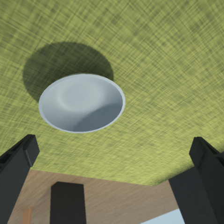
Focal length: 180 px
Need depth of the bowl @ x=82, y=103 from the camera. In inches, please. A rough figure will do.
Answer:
9
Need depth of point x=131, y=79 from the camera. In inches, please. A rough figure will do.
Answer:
8
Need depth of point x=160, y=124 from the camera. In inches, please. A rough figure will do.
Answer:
11
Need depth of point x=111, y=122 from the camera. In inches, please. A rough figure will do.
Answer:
9
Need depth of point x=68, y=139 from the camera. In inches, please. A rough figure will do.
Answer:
11
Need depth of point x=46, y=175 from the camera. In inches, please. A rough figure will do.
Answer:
68
